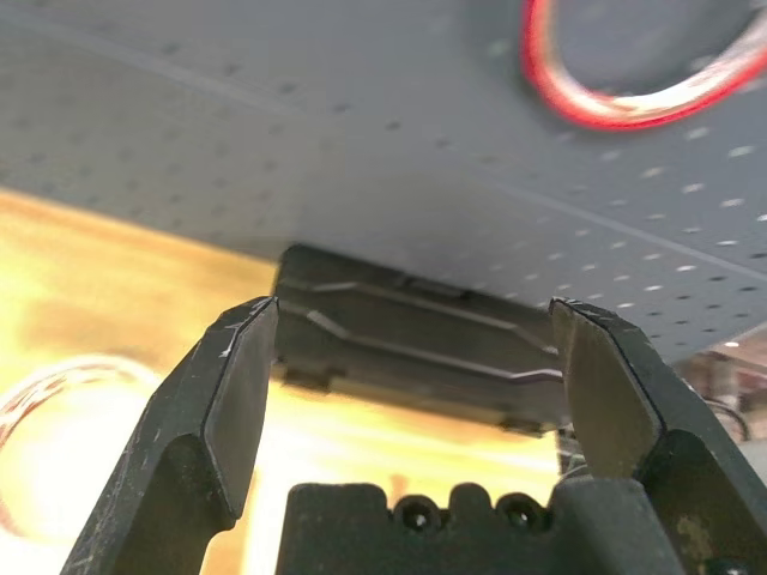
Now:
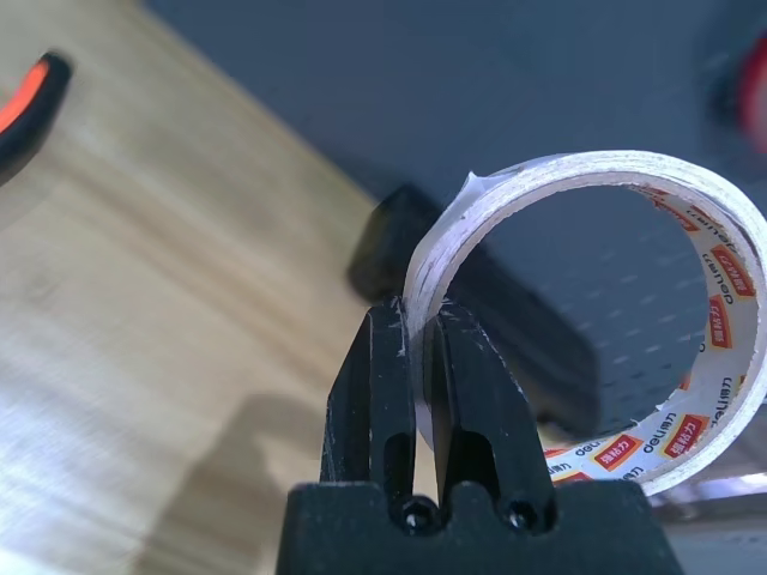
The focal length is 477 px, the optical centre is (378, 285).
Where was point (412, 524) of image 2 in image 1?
on the gripper
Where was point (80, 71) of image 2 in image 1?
out of view
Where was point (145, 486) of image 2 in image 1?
out of view
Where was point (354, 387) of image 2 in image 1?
on the gripper
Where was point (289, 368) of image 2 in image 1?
hidden
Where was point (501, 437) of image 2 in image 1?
on the gripper
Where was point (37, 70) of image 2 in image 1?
out of view
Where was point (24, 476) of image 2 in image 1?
out of view
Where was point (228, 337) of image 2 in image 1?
hidden
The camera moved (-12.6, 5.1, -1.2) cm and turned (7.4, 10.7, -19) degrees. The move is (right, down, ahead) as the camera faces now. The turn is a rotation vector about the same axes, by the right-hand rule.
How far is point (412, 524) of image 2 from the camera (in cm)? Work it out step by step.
Match in image 1: it moves with the camera, so can't triangulate
Depth by eye: about 6.1 cm
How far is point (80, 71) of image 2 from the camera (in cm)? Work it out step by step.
Match in image 1: out of view, so can't triangulate
Depth by eye: about 21.6 cm
